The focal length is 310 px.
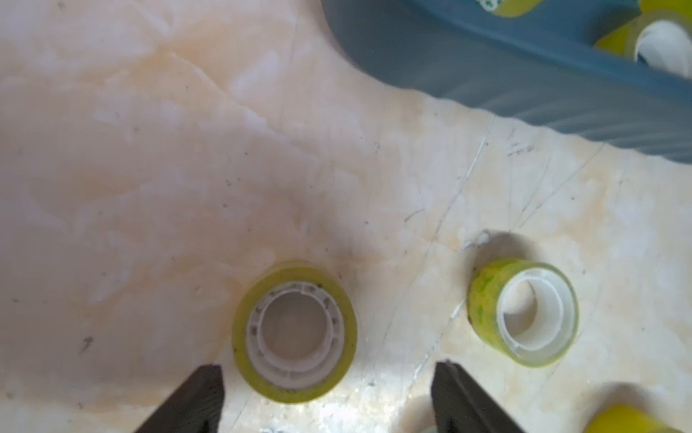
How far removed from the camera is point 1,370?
0.348 feet

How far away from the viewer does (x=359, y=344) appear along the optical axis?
136mm

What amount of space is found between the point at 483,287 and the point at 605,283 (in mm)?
73

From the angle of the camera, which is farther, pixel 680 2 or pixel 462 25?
pixel 680 2

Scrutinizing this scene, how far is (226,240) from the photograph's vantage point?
12.4 centimetres

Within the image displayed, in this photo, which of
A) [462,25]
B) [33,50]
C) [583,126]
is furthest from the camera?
[583,126]

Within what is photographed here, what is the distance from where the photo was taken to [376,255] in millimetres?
138

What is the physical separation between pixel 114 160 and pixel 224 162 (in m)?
0.041

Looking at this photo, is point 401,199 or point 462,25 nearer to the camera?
point 462,25

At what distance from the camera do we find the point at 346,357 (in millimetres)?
118

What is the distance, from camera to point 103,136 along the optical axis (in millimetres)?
113

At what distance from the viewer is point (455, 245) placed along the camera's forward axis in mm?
146

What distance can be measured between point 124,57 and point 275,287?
0.103 meters

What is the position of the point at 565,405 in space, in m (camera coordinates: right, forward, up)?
(0.103, 0.157, -0.083)

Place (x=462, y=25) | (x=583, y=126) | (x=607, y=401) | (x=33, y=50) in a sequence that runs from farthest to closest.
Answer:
(x=607, y=401) > (x=583, y=126) > (x=33, y=50) > (x=462, y=25)

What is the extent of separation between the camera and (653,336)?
0.169 m

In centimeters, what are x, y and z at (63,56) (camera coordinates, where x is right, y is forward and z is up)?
(-10.9, 11.0, 5.8)

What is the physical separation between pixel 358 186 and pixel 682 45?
0.163 m

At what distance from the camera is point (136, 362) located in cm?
11.6

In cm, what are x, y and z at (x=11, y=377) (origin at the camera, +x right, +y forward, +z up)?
(-12.2, 10.7, -5.5)

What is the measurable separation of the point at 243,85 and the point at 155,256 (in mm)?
74

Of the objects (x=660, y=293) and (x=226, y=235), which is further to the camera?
(x=660, y=293)

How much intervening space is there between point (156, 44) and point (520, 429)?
6.45 inches
